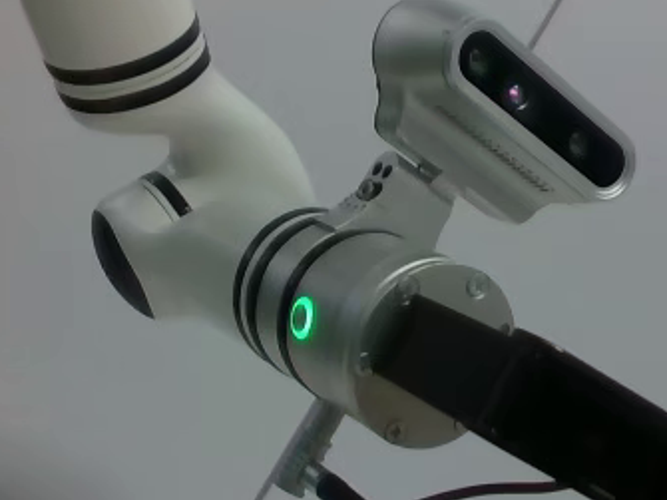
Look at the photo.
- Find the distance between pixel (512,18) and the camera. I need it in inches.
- approximately 29.5 inches
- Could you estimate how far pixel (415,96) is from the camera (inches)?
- approximately 14.8 inches
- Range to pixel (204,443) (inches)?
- approximately 29.3 inches
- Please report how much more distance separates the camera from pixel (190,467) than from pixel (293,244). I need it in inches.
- approximately 14.0 inches
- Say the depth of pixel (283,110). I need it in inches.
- approximately 29.0 inches
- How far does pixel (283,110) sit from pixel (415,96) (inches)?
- approximately 14.4 inches
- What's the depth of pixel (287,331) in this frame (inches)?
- approximately 14.6 inches
